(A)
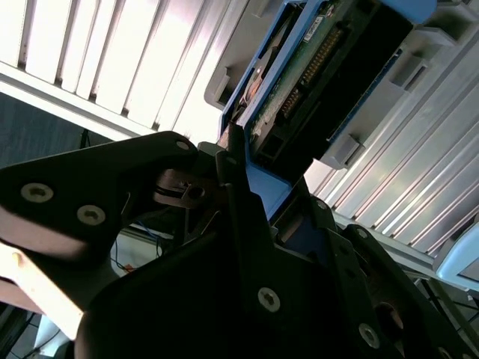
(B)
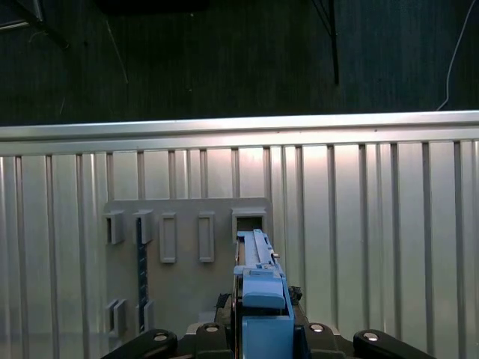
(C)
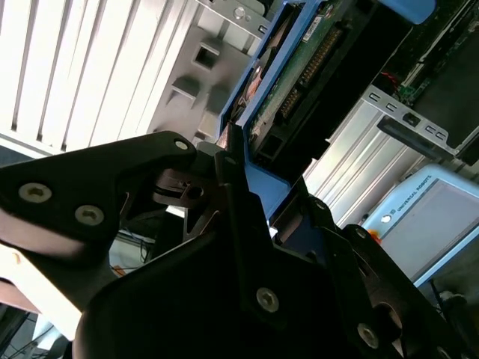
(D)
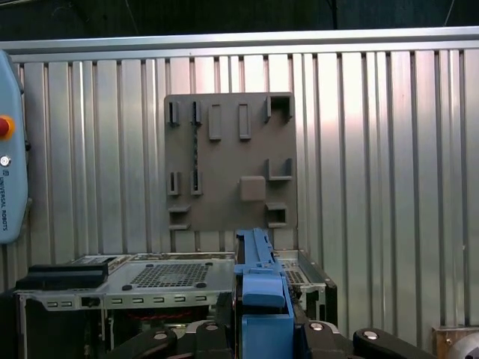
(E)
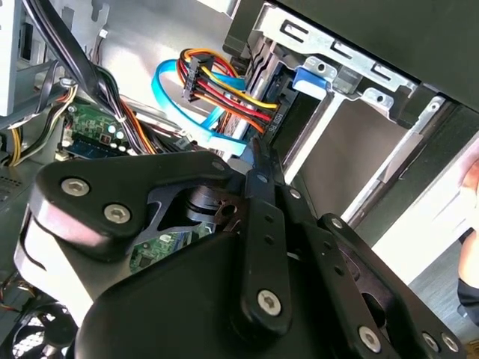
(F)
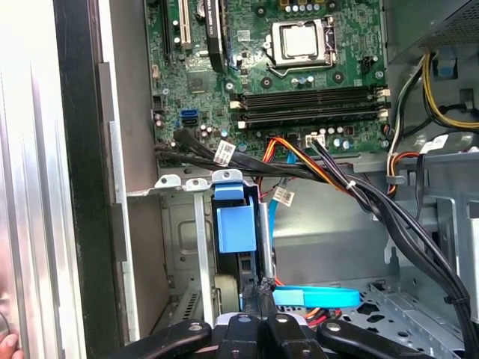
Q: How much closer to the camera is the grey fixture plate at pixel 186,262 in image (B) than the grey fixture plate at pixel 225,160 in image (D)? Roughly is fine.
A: 4 in
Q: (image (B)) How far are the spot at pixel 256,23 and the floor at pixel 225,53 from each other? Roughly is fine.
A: Approx. 7 in
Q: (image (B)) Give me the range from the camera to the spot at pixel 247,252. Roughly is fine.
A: Approx. 8 in
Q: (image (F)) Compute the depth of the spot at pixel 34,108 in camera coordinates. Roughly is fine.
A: Approx. 13 in
